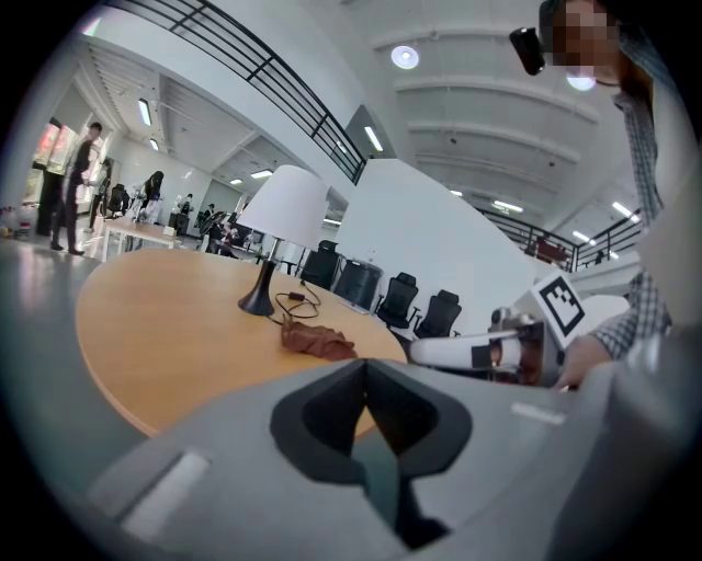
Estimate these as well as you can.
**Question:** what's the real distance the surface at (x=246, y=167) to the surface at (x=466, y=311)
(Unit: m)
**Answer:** 5.90m

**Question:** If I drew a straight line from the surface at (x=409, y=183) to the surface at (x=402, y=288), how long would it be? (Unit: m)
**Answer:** 2.08m

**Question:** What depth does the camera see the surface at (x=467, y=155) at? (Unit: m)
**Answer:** 3.88m

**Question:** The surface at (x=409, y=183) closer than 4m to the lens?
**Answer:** Yes

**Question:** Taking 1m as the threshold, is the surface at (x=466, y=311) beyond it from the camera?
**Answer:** Yes

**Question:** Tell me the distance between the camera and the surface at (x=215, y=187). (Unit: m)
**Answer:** 4.45m

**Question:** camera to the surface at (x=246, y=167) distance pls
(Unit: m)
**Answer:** 3.40m

